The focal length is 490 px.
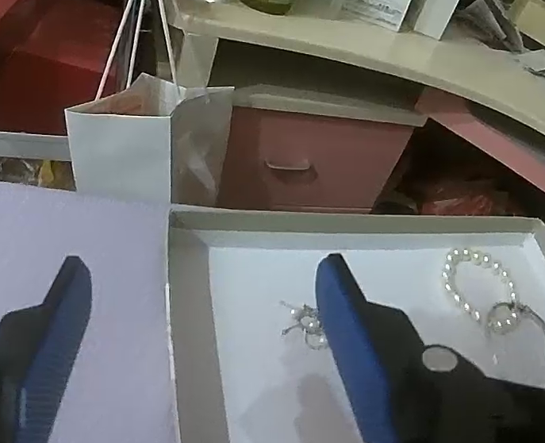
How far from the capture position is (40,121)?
0.526m

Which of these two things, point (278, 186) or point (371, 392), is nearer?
point (371, 392)

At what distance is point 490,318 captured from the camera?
0.999 ft

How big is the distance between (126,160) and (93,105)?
0.230ft

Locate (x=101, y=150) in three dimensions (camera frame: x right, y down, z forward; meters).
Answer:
(-0.185, -0.075, 0.501)

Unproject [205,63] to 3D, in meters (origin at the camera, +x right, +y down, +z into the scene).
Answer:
(-0.074, -0.179, 0.532)

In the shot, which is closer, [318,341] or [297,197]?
[318,341]

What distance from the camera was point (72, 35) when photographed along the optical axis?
520 mm

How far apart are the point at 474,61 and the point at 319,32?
284mm

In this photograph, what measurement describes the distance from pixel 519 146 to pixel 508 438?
67.9cm

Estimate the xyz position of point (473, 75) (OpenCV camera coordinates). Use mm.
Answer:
(296, -198, 642)

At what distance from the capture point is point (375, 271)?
309 mm

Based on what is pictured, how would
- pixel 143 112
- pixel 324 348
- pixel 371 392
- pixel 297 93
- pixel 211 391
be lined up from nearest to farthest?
pixel 371 392 → pixel 211 391 → pixel 324 348 → pixel 143 112 → pixel 297 93

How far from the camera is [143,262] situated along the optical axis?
0.870 ft

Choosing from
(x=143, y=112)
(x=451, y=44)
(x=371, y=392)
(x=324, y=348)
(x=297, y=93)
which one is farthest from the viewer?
(x=451, y=44)

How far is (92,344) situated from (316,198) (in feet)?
1.947

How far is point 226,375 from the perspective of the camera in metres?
0.235

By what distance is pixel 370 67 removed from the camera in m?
0.578

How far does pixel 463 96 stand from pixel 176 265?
507 millimetres

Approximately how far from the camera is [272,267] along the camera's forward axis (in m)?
0.289

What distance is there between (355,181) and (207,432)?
611mm

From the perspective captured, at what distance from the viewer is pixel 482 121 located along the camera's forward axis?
66.1 cm
